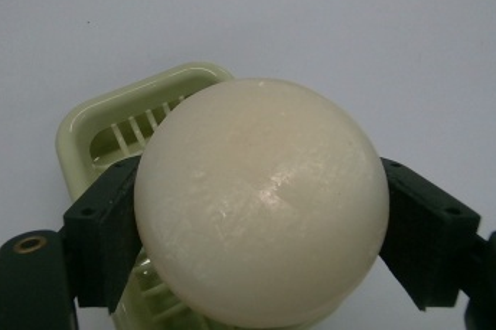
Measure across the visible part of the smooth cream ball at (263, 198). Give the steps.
Actual span ~ 5.9 cm
Edges: (175, 293), (344, 112)
Span in pixels = sqrt((344 - 175)**2 + (293 - 112)**2) = 248 px
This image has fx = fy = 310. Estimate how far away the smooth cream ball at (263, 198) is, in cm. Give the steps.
Distance = focal length * actual span / span in pixels = 310 * 5.9 / 248 = 7.4 cm
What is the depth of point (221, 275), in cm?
6.3
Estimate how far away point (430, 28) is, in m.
0.209
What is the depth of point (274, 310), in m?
0.063
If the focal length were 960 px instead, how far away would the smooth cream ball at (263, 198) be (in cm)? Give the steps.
Distance = focal length * actual span / span in pixels = 960 * 5.9 / 248 = 22.8 cm
